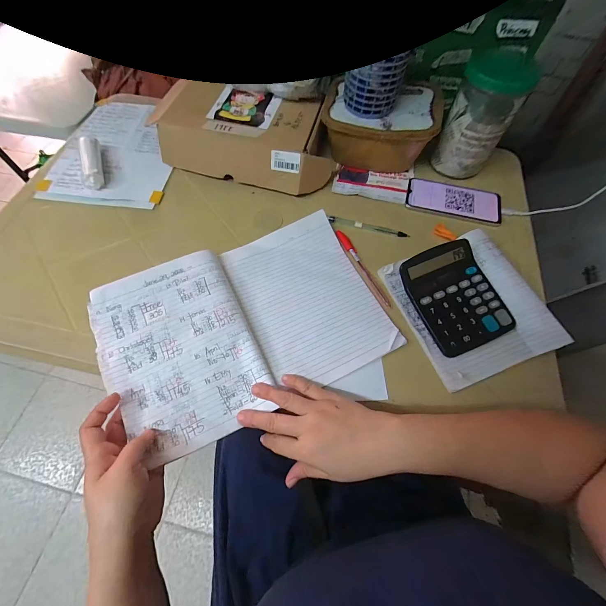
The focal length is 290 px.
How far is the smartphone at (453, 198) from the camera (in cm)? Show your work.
Edge pixels: (407, 191), (501, 210)
True span across the line of sight: about 16.8 cm
Span in pixels = sqrt((501 - 407)^2 + (210 - 191)^2) = 96 px
Depth = focal length * true span / span in pixels = 290 * 16.8 / 96 = 50.8 cm
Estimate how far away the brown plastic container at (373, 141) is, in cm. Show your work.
Edge pixels: (321, 120), (443, 120)
True span across the line of sight: about 21.8 cm
Span in pixels = 443 - 321 = 122 px
Depth = focal length * true span / span in pixels = 290 * 21.8 / 122 = 51.8 cm
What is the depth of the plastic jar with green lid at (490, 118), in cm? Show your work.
Edge pixels: (518, 50), (437, 172)
True span across the line of sight: about 23.9 cm
Span in pixels = sqrt((518 - 437)^2 + (172 - 50)^2) = 146 px
Depth = focal length * true span / span in pixels = 290 * 23.9 / 146 = 47.5 cm
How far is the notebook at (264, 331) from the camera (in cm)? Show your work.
Edge pixels: (106, 392), (355, 267)
True span across the line of sight: about 37.8 cm
Span in pixels = sqrt((355 - 106)^2 + (392 - 267)^2) = 279 px
Depth = focal length * true span / span in pixels = 290 * 37.8 / 279 = 39.3 cm
